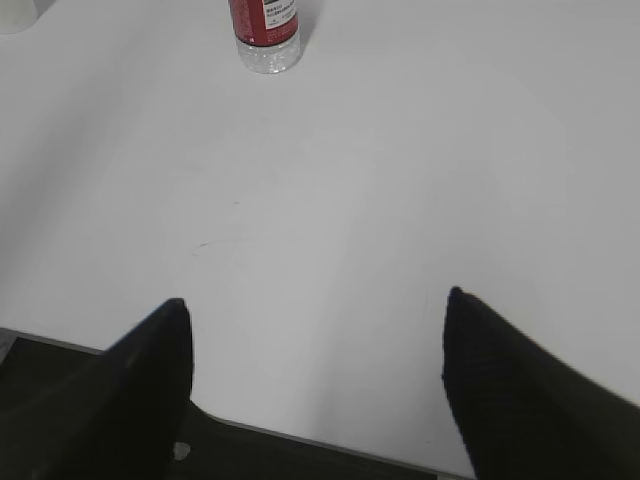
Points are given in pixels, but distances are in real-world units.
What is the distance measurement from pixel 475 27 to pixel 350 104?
0.175 meters

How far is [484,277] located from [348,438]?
0.487 ft

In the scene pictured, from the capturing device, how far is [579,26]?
516 millimetres

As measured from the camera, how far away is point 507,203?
15.47 inches

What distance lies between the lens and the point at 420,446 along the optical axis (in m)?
0.297

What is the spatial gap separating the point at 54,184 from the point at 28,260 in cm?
7.3

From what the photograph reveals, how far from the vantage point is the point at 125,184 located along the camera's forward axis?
1.354ft

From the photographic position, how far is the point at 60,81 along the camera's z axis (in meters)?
0.487

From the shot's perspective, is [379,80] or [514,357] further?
[379,80]

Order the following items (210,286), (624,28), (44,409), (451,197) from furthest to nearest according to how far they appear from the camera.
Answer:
1. (624,28)
2. (451,197)
3. (210,286)
4. (44,409)

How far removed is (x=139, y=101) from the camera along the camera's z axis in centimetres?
46.8

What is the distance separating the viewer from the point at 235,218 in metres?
0.391

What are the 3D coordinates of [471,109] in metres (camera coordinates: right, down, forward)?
(0.137, -0.103, 0.453)

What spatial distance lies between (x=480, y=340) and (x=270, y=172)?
332 millimetres

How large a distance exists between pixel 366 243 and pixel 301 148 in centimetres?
11.2

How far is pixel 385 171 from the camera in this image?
41.5 centimetres

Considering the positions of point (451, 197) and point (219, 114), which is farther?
point (219, 114)

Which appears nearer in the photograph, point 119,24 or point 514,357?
point 514,357

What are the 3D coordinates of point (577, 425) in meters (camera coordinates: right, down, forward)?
(0.036, 0.029, 0.070)

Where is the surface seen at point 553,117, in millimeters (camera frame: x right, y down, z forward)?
(208, -94, 444)

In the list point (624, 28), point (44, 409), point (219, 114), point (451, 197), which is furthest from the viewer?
point (624, 28)

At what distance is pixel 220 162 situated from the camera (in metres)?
0.425

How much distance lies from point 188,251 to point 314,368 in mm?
132
